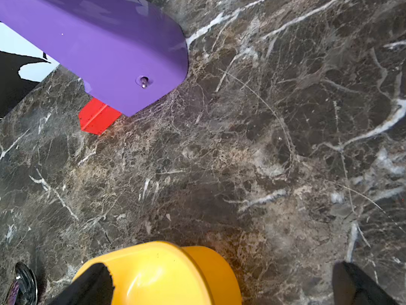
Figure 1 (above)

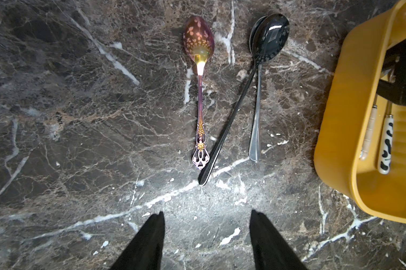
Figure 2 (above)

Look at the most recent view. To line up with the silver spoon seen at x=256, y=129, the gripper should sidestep right.
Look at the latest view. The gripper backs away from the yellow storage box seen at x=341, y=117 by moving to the left.
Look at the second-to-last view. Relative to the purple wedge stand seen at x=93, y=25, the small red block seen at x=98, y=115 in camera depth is farther.
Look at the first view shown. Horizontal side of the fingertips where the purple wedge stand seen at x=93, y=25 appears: left
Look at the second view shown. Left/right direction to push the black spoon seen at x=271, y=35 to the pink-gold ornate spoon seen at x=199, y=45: left.
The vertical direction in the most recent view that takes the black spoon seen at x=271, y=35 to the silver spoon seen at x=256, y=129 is down.
